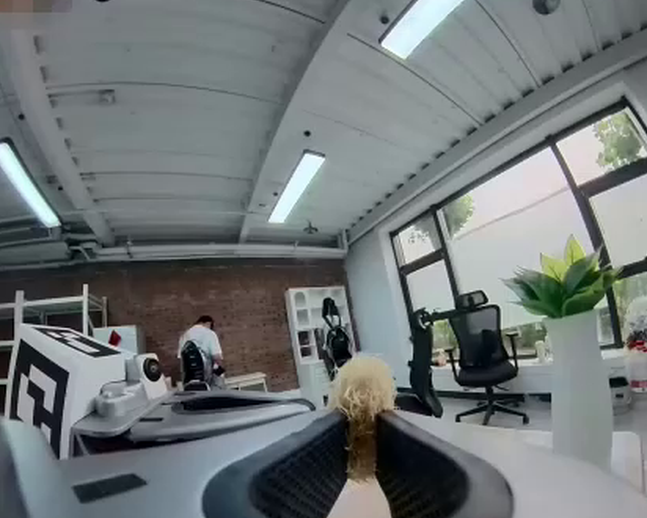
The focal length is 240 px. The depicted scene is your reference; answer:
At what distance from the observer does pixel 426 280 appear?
10.253ft

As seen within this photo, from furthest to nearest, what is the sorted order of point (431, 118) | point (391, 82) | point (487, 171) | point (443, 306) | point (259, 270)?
point (259, 270) > point (443, 306) > point (487, 171) > point (431, 118) > point (391, 82)

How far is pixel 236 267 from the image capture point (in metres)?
3.613

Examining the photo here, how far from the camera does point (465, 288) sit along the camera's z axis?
8.564 ft

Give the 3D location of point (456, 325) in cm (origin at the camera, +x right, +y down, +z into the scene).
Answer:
(132.6, 65.4, 206.8)

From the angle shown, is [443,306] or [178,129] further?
[443,306]

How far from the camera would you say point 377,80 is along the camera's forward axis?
1.676 metres

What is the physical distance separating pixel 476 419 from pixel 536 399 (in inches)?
24.54

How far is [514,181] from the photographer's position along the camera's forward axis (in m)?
2.123

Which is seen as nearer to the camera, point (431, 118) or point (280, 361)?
point (431, 118)

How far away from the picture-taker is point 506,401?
1596mm

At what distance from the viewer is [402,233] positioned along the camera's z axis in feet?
11.762

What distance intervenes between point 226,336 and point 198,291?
759 mm

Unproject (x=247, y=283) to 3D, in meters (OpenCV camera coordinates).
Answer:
(-1.162, 0.351, 3.594)

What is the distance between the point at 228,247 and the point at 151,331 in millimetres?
1551

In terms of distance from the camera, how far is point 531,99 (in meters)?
1.572

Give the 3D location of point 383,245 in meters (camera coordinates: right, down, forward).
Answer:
(0.928, -0.220, 3.605)

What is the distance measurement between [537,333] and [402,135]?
8.395 ft

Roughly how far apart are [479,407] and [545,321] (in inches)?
86.33

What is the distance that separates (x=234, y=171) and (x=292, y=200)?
0.685m

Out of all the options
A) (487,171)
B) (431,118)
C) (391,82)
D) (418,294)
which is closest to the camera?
(391,82)

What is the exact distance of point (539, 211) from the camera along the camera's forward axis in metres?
1.876

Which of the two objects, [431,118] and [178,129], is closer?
[178,129]
